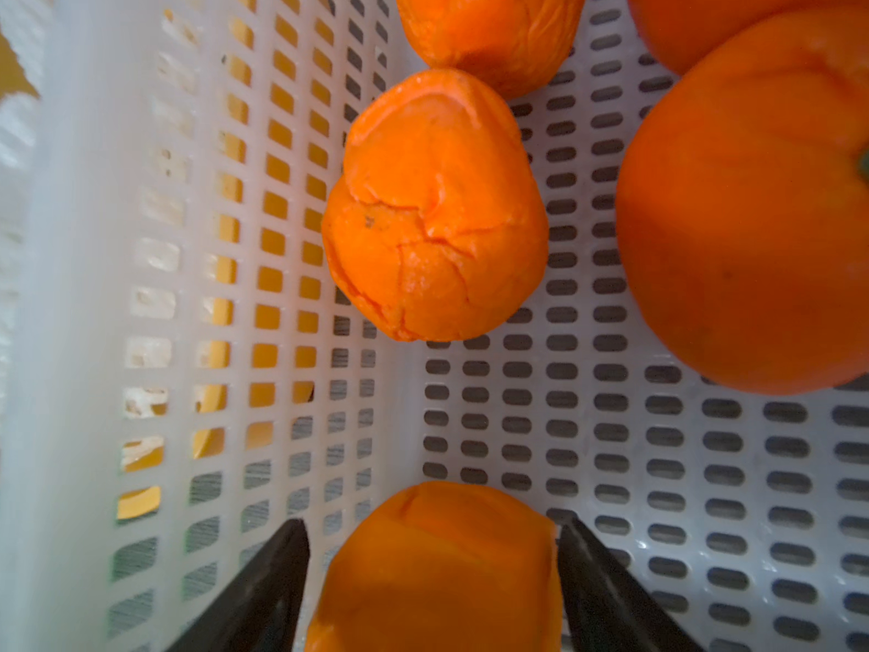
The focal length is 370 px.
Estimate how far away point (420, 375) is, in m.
0.155
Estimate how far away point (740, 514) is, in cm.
11.7
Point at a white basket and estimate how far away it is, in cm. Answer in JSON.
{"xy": [793, 518], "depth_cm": 11.2}
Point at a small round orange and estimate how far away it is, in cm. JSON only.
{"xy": [503, 37], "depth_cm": 10.8}
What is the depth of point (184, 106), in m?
0.092
